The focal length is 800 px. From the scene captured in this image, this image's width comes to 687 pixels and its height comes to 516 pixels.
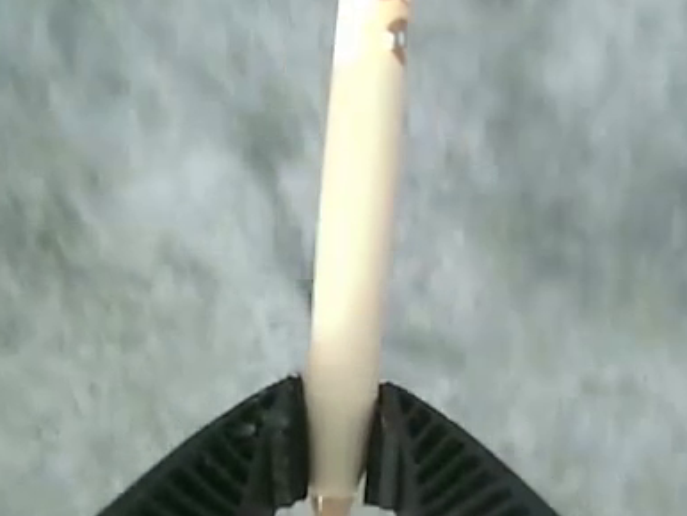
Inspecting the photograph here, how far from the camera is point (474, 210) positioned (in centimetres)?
17.4

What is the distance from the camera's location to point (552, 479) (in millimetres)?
205

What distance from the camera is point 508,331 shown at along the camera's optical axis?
0.613 ft

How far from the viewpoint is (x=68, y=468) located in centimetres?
21.3

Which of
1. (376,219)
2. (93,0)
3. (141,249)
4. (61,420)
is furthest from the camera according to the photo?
(61,420)

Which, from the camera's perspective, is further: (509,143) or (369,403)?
(509,143)

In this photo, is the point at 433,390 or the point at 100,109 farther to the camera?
the point at 433,390

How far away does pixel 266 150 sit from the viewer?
17.1 centimetres

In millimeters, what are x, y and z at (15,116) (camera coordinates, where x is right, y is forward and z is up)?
(-67, 172, 29)

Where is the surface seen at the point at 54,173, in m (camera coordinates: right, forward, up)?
(-0.061, 0.177, 0.018)

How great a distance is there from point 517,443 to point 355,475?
0.09m

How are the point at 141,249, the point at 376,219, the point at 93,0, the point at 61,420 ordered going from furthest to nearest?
the point at 61,420 → the point at 141,249 → the point at 93,0 → the point at 376,219

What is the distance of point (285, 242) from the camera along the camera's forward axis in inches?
7.10

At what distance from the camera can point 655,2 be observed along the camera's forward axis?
0.15 meters

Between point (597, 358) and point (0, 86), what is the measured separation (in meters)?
0.14

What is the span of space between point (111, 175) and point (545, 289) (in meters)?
0.10

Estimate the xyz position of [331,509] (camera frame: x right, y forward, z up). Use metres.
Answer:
(-0.002, 0.127, -0.040)

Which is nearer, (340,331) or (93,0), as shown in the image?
(340,331)

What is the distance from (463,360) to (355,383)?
7.4 centimetres

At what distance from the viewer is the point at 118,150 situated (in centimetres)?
17.3

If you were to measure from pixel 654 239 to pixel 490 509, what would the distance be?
0.10m

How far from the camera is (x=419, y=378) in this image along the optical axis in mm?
194

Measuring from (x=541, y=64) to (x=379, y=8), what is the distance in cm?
5.4
